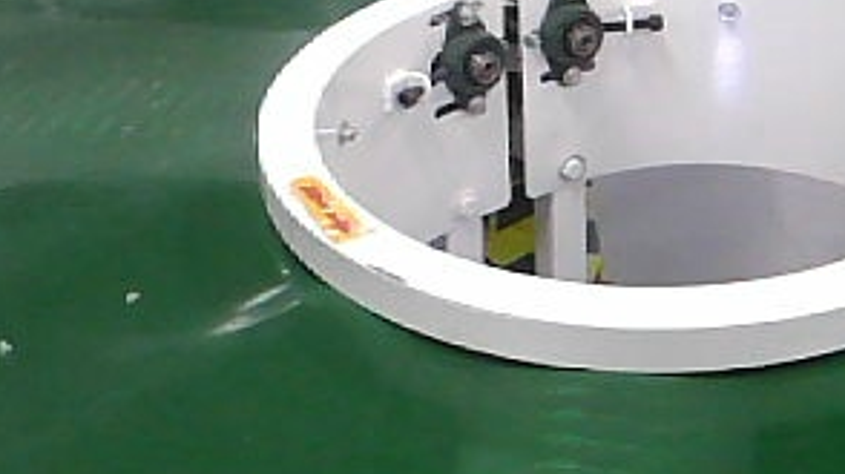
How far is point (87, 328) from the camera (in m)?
0.89
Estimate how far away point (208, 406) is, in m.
0.81
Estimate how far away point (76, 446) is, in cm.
78.8
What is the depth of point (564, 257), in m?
1.42
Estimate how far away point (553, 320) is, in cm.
81.6
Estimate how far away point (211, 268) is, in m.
0.94
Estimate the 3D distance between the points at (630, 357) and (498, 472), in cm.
10.5
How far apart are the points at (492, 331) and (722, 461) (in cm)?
15.6
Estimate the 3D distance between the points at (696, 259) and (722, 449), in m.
1.62
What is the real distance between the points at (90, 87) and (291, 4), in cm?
20.8
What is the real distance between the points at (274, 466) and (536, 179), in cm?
62.7
